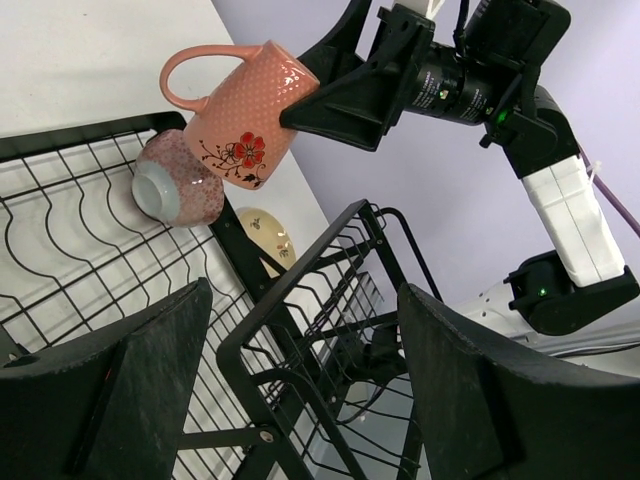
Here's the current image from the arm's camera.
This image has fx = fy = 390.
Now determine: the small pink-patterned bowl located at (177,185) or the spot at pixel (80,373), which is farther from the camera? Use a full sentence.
Out of the small pink-patterned bowl located at (177,185) and the spot at pixel (80,373), the one further from the camera is the small pink-patterned bowl located at (177,185).
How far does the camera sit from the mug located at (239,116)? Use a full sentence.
The mug located at (239,116) is at a depth of 0.291 metres.
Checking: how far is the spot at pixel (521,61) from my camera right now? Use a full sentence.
The depth of the spot at pixel (521,61) is 0.333 metres.
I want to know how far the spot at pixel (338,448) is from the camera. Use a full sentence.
In camera coordinates, the spot at pixel (338,448) has a depth of 0.211 metres.
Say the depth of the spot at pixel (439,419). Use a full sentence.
The spot at pixel (439,419) sits 0.098 metres from the camera.
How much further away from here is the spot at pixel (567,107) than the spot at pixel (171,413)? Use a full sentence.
The difference in camera distance, the spot at pixel (567,107) minus the spot at pixel (171,413), is 0.585 metres.
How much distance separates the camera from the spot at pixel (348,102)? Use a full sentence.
The spot at pixel (348,102) appears at a camera distance of 0.303 metres.
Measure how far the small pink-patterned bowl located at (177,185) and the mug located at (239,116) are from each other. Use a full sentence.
Going straight from the small pink-patterned bowl located at (177,185) to the mug located at (239,116) covers 0.154 metres.
